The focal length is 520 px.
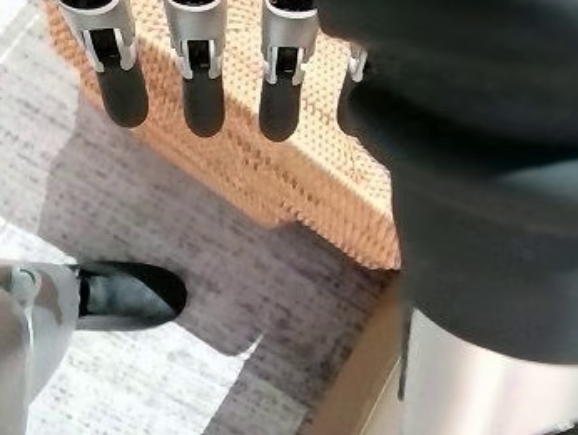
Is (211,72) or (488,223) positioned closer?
(488,223)

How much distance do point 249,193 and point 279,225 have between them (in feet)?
0.313

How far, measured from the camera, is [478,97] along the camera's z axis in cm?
5.3

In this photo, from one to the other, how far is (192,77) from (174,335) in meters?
0.417

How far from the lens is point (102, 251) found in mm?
521

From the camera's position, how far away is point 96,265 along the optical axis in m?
0.493

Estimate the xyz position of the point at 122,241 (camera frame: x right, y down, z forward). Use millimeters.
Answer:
(-176, 26, 529)

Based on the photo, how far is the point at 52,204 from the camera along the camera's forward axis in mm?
508

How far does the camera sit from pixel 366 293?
617 mm

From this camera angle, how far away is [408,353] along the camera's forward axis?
0.254 feet

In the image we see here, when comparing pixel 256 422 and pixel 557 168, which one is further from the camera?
pixel 256 422

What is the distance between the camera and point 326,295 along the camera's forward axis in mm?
601

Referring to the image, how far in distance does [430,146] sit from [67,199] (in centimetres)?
51.7

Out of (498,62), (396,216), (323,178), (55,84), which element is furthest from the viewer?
(55,84)

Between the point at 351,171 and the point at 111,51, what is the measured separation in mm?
371

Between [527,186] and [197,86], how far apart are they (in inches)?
5.41

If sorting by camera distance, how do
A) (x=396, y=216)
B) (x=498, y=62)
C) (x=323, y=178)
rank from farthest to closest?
1. (x=323, y=178)
2. (x=396, y=216)
3. (x=498, y=62)

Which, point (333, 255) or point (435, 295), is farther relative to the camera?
point (333, 255)

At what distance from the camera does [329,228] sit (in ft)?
1.518

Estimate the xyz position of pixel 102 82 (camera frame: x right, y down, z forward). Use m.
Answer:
(-0.058, -0.042, 0.156)

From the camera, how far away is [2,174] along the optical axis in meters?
0.495

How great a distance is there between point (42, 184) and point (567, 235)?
53.3 centimetres

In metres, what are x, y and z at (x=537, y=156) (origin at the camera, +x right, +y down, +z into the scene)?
(0.023, -0.006, 0.053)
